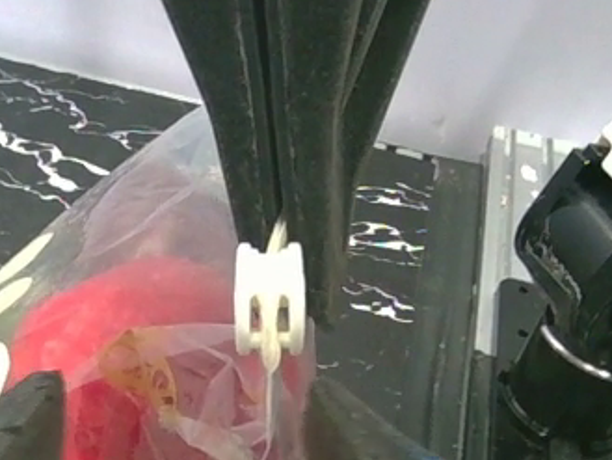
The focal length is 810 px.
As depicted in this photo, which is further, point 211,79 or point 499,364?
point 499,364

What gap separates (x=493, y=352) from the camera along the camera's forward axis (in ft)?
1.57

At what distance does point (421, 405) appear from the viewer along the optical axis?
0.44 meters

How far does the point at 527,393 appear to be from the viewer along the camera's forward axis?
16.76 inches

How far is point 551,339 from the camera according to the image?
40.3 cm

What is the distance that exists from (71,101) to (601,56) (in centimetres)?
39.8

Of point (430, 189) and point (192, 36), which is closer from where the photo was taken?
point (192, 36)

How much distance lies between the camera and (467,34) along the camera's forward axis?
0.65 meters

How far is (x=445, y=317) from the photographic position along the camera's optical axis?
1.661 feet

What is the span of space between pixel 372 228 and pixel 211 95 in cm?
43.7

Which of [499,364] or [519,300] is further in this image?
[519,300]

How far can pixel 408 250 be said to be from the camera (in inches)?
21.58

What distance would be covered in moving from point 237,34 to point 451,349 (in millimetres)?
388

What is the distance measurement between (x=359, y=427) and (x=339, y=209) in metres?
0.04

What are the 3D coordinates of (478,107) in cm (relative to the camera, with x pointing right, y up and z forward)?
(13.5, 9.6, 67.8)

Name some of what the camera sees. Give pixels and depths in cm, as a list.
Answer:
- white slider (270, 302): 13.4 cm

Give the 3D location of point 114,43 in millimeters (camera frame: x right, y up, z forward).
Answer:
(-166, 160, 693)

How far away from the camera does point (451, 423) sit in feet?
1.45
